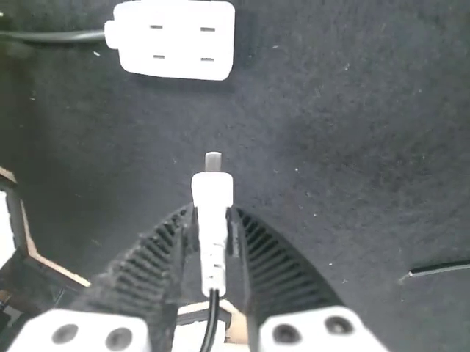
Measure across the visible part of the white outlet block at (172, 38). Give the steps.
Real span ≈ 5.6 cm
Edge pixels: (105, 35), (234, 41)
Span in pixels = √((234 − 105)² + (41 − 35)²) = 129 px
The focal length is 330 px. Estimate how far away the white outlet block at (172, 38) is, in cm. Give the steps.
Depth = focal length × real span ÷ span in pixels = 330 × 5.6 ÷ 129 = 14.3 cm
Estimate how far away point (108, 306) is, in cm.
8.2
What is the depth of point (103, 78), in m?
0.165
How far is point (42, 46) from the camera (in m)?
0.159
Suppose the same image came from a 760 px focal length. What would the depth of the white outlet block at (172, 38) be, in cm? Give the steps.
Depth = focal length × real span ÷ span in pixels = 760 × 5.6 ÷ 129 = 33.0 cm
